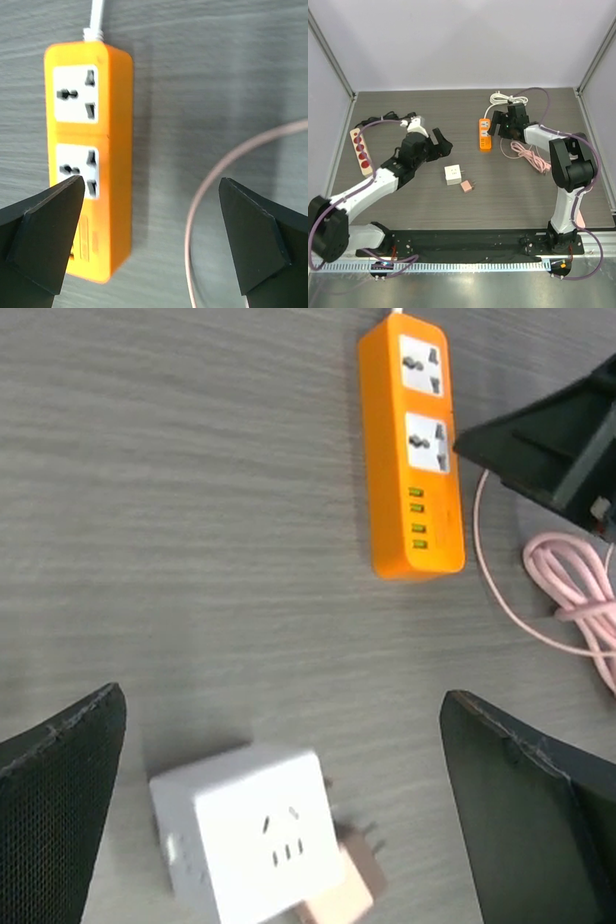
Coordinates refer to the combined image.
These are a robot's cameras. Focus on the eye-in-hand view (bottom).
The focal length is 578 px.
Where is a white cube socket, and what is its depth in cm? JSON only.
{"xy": [250, 858], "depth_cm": 22.8}
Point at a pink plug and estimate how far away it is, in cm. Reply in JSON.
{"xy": [348, 899], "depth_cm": 28.8}
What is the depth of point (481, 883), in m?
0.12
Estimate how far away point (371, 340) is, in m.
0.35
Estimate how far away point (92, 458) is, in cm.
27.1
